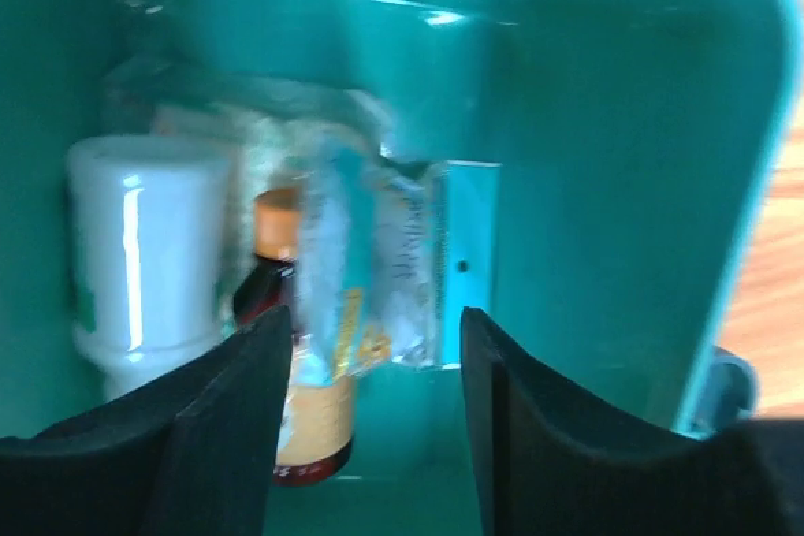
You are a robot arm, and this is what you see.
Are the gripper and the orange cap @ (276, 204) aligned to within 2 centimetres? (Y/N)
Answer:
N
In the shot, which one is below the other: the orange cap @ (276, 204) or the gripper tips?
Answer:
the gripper tips
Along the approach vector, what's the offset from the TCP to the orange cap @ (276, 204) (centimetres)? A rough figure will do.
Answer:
5 centimetres
